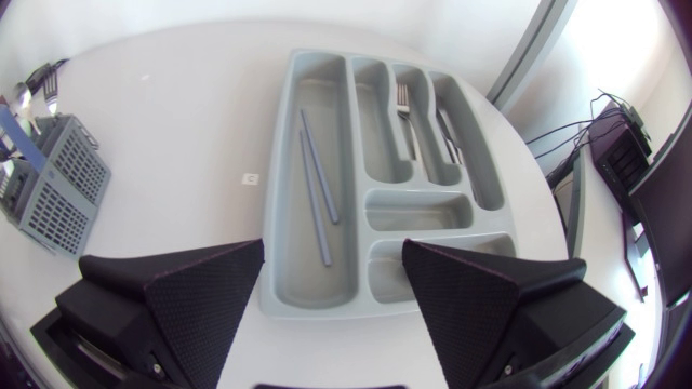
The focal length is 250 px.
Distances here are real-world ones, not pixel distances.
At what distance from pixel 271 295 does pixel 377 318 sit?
10.6 centimetres

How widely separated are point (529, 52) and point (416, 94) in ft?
0.950

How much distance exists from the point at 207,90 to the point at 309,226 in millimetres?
292

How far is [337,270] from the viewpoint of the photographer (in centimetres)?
23.0

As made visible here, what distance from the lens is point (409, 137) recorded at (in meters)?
0.344

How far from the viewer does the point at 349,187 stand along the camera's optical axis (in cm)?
25.2

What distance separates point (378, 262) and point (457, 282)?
0.183 meters

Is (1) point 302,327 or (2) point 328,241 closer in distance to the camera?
(1) point 302,327

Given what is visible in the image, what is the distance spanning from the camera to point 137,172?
9.97 inches

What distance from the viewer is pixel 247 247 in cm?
8.8

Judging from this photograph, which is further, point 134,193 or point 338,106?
point 338,106

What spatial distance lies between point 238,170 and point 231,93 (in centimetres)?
15.6

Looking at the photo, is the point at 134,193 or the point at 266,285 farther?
the point at 134,193

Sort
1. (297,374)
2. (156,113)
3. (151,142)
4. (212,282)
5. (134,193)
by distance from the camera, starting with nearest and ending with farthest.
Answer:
1. (212,282)
2. (297,374)
3. (134,193)
4. (151,142)
5. (156,113)

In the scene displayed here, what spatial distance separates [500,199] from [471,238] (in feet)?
0.253

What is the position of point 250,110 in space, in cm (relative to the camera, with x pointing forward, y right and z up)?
(33.4, -12.6, 10.4)

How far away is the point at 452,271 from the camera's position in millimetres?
67

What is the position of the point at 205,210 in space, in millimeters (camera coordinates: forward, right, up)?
(245, -145, -31)

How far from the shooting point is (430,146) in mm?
329

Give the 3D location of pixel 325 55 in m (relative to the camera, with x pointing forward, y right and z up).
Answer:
(0.341, -0.016, 0.193)

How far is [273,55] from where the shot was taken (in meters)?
0.424

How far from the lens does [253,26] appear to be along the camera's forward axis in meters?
0.499

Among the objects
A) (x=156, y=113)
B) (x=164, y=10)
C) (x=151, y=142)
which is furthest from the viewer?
(x=164, y=10)
